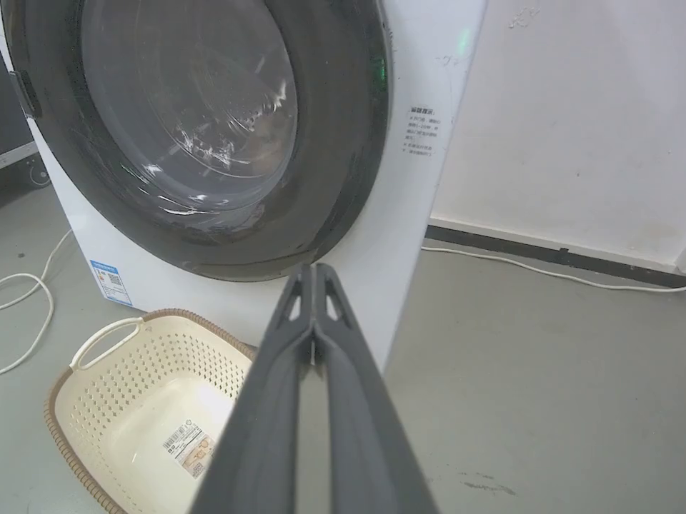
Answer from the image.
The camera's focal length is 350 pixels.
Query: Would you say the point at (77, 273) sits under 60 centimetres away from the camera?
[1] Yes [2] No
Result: [2]
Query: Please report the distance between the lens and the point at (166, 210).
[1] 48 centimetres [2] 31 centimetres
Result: [1]
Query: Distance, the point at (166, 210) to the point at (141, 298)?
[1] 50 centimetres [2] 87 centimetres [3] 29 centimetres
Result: [3]
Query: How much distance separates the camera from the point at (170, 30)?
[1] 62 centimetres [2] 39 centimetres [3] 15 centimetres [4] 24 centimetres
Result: [2]
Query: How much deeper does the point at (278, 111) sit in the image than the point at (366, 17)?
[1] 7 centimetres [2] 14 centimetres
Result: [2]
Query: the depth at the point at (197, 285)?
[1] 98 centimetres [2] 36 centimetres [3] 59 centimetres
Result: [3]
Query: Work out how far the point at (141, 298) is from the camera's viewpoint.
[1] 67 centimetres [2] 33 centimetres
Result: [1]
